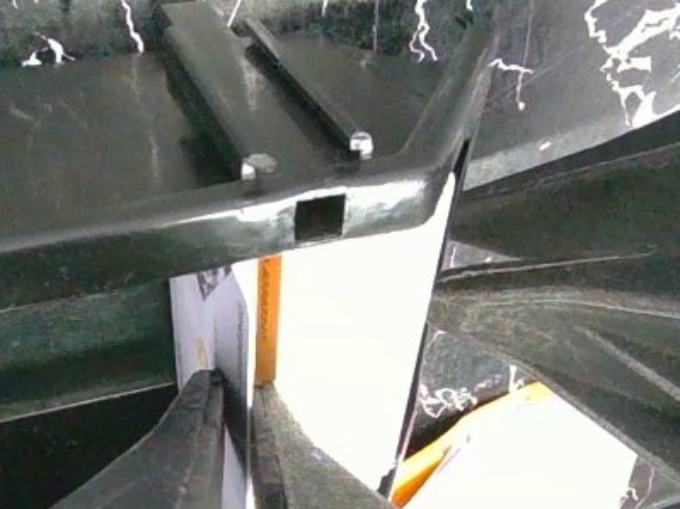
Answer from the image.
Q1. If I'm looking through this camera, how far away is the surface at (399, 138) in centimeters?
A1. 10.9 cm.

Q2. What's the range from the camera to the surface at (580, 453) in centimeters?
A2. 31.8 cm.

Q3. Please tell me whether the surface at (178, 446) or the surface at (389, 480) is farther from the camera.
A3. The surface at (389, 480).

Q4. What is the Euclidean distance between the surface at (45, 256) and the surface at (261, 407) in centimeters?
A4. 4.9 cm.

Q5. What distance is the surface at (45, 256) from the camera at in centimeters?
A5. 8.4 cm.

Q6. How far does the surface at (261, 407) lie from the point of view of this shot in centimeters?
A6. 12.0 cm.

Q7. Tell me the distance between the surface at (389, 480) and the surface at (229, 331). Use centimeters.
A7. 7.1 cm.

